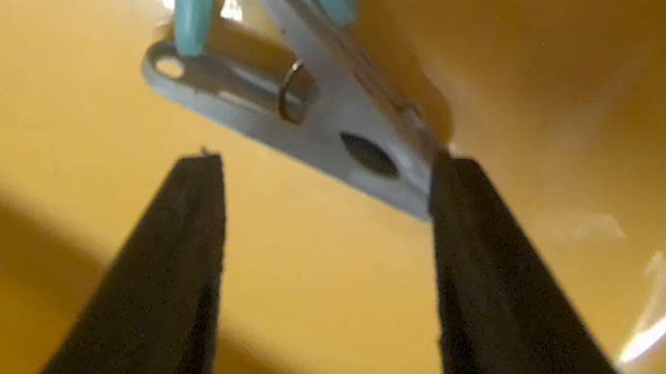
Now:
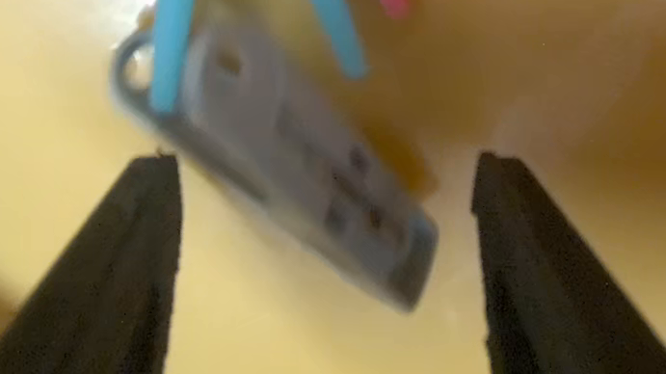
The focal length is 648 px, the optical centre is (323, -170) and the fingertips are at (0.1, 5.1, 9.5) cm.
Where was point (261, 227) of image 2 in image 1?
[313, 173]
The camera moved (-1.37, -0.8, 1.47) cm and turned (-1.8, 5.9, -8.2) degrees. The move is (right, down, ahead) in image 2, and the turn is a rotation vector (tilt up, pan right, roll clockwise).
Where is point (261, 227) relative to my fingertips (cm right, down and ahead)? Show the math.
Same point in image 1: (313, 173)
Lens distortion: small
Without the rotation = (313, 173) rotated by (1.8, -5.9, 8.2) degrees = (200, 141)
Parallax in y = 141 - 227 = -86 px
Pixels from centre = 141 - (-170) = 311 px
Depth = (focal length · move down - pixels from centre · move ahead) / parallax = (648 · (-0.8) - 311 · 1.47) / (-86) = (-518.4 - 457.17) / (-86) = -975.57 / (-86) = 11.3 cm
Right of the camera ≈ -1.1 cm
Down from the camera ≈ 6.5 cm
Offset = (right, down, depth) - fingertips = (-1.1, 6.5, 11.3) - (0.1, 5.1, 9.5) = (-1.2, 1.4, 1.8) cm
Between the fingers? no
